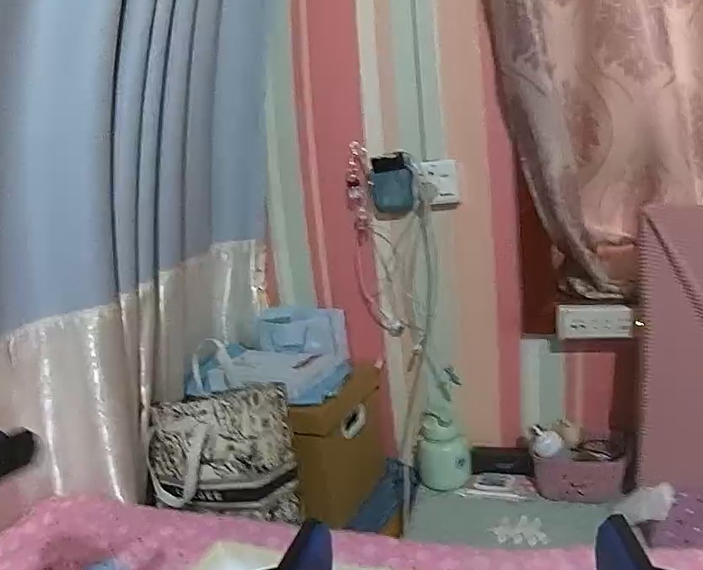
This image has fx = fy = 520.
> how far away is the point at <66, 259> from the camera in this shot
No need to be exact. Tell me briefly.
64 centimeters.
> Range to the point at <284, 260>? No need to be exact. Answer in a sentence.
The camera is 117 centimeters from the point at <284, 260>.
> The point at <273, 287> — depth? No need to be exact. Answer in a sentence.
It's about 119 centimeters away.
